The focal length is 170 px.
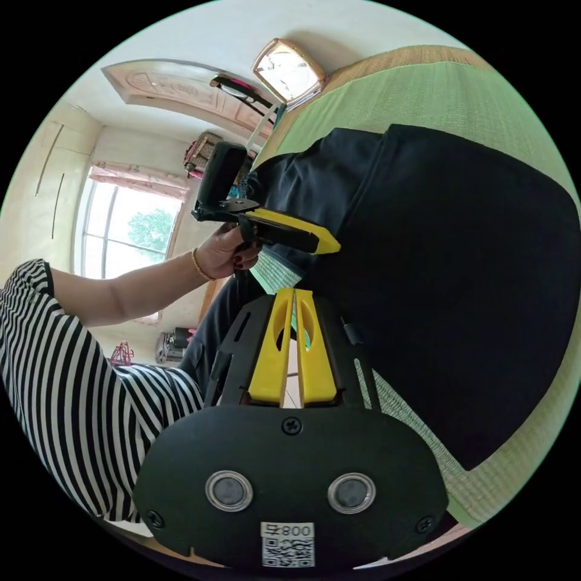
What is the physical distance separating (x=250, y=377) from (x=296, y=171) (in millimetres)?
422

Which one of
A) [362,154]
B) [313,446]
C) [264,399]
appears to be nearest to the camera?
[313,446]

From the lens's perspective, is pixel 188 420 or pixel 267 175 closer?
pixel 188 420

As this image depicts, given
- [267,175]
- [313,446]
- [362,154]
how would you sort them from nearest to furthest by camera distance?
[313,446]
[362,154]
[267,175]

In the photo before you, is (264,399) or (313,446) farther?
(264,399)

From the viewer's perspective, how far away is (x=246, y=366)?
6.8cm

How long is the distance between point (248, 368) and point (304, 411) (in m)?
0.031

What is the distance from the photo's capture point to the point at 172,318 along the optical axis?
3160 mm

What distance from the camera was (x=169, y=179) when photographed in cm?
191.5

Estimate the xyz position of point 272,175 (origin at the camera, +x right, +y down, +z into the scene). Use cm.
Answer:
(-5.6, -35.7, 42.3)

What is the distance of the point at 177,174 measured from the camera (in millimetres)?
1957

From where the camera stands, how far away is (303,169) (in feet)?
1.012

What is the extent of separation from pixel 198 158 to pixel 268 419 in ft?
8.532

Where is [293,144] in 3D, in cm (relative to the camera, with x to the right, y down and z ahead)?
(0.8, -52.9, 44.9)

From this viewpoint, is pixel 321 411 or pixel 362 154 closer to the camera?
pixel 321 411

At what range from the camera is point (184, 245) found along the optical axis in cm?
272.0

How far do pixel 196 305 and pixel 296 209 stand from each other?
365.1cm

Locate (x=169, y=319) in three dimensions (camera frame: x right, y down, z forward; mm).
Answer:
(-2657, 485, 3128)

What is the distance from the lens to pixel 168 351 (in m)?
2.856

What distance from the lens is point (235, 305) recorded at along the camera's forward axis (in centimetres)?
39.6

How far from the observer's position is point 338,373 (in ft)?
0.220

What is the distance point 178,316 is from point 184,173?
281.4 cm
